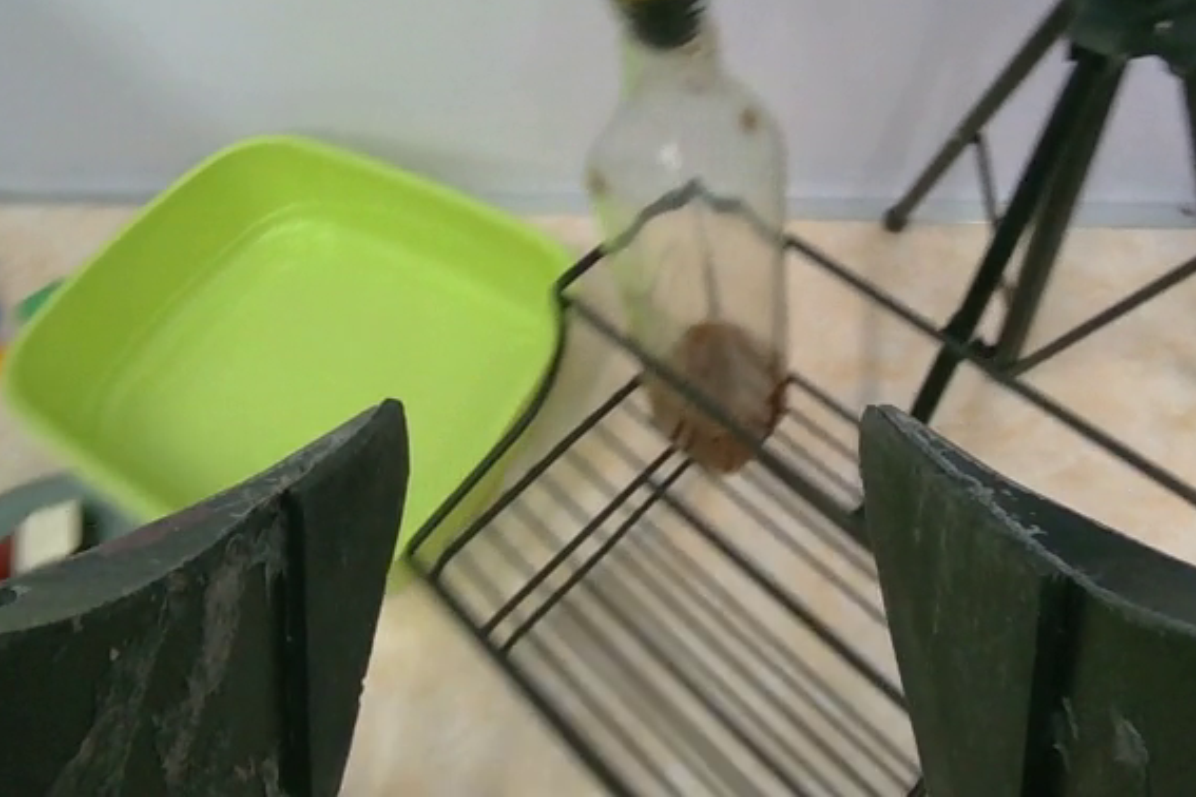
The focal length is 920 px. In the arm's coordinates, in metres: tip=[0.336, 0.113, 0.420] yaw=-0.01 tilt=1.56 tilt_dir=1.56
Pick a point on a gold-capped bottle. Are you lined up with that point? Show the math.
Gold-capped bottle: at (690, 152)
Going straight down, the gripper lands: below the picture
Offset right in the picture ~ 0.008 m
Offset up in the picture ~ 0.133 m
Picture right, in the arm's axes = (cos(yaw), sin(yaw)) = (cos(-0.01), sin(-0.01)) = (1.000, -0.010)
Picture up, in the arm's axes = (-sin(yaw), cos(yaw)) = (0.010, 1.000)
Move = offset right * picture right + offset up * picture up = 0.008 * (1.000, -0.010) + 0.133 * (0.010, 1.000) = (0.009, 0.133) m
New position = tip + move = (0.336, 0.113) + (0.009, 0.133) = (0.345, 0.246) m
Length of the move = sqrt(0.009**2 + 0.133**2) = 0.133 m
Lined up (within 0.02 m)? 0.133 >= 0.02, so no
